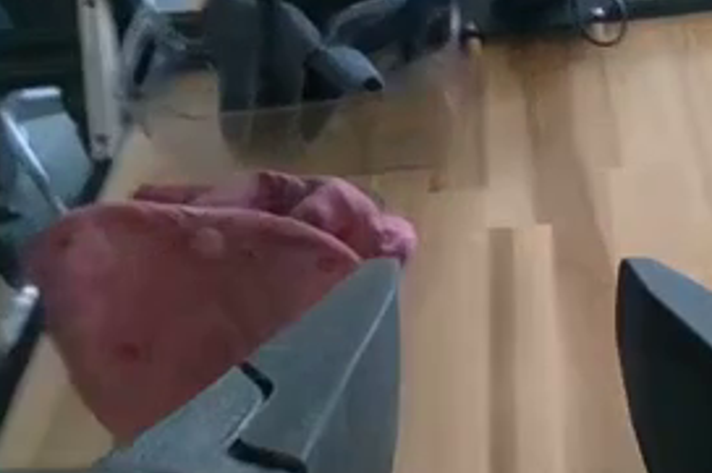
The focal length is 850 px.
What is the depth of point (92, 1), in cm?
72.7
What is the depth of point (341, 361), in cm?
7.4
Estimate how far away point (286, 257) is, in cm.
41.9
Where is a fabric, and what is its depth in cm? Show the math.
Pixel: (179, 273)
Edges: (62, 352), (326, 178)
Apparent size = sqrt((326 - 62)**2 + (352 - 178)**2) = 316 px
True size ~ 15.7 cm
Depth = focal length * true size / apparent size = 850 * 15.7 / 316 = 42.2 cm
